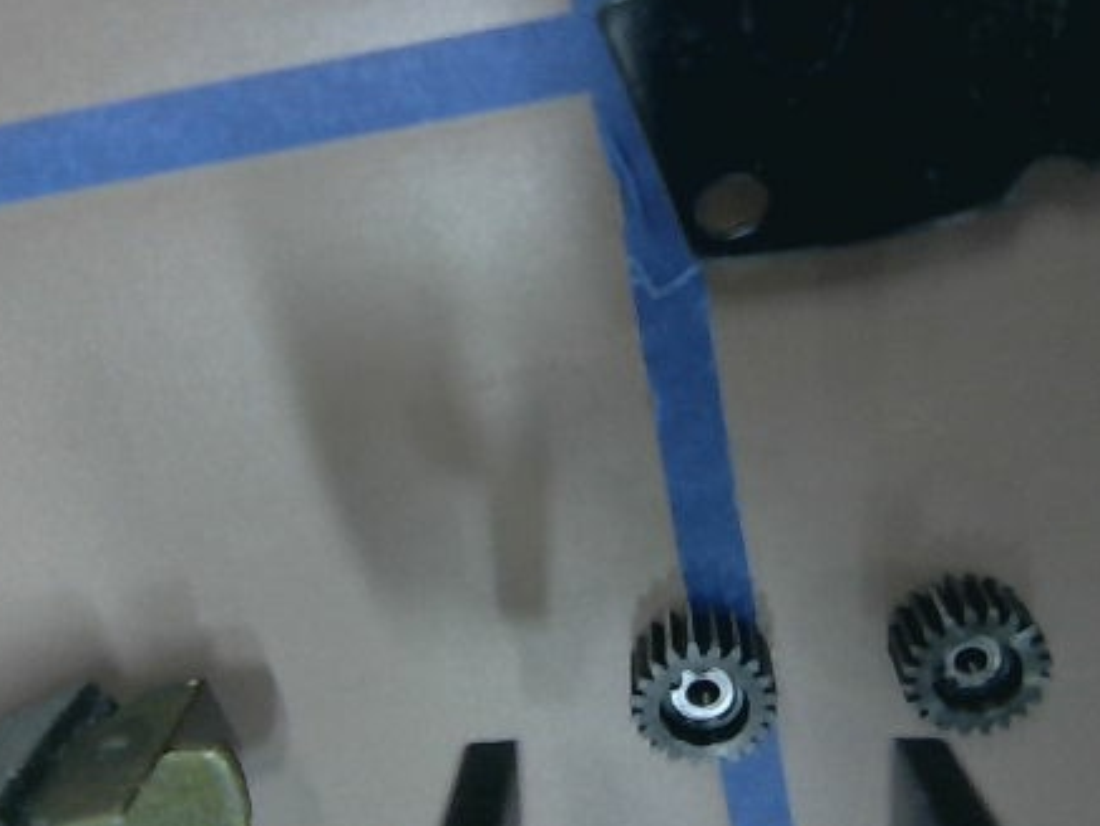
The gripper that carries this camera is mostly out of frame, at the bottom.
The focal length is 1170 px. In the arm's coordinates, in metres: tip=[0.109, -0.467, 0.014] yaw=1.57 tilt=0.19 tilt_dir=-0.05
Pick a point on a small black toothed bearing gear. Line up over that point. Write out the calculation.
Small black toothed bearing gear: pixel (706, 683)
Spot straight below the gripper: (697, 737)
Gap right in the image ≈ 0.001 m
Gap up in the image ≈ 0.007 m
Image right, in the arm's axes = (cos(yaw), sin(yaw)) = (cos(1.57), sin(1.57)) = (0.001, 1.000)
Image up, in the arm's axes = (-sin(yaw), cos(yaw)) = (-1.000, 0.001)
Move = gap right × image right + gap up × image up = 0.001 × (0.001, 1.000) + 0.007 × (-1.000, 0.001) = (-0.007, 0.001) m
Goal = tip + move = (0.109, -0.467) + (-0.007, 0.001) = (0.102, -0.466) m
Distance to move = √((-0.007)² + 0.001²) = 0.007 m
Already lined up (within 0.02 m)? 0.007 < 0.02, so yes
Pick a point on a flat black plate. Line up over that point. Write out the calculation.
Flat black plate: pixel (1010, 16)
Spot straight below the gripper: (697, 737)
Gap right in the image ≈ 0.036 m
Gap up in the image ≈ 0.102 m
Image right, in the arm's axes = (cos(yaw), sin(yaw)) = (cos(1.57), sin(1.57)) = (0.001, 1.000)
Image up, in the arm's axes = (-sin(yaw), cos(yaw)) = (-1.000, 0.001)
Move = gap right × image right + gap up × image up = 0.036 × (0.001, 1.000) + 0.102 × (-1.000, 0.001) = (-0.102, 0.036) m
Goal = tip + move = (0.109, -0.467) + (-0.102, 0.036) = (0.007, -0.431) m
Distance to move = √((-0.102)² + 0.036²) = 0.108 m
Already lined up (within 0.02 m)? 0.108 ≥ 0.02, so no
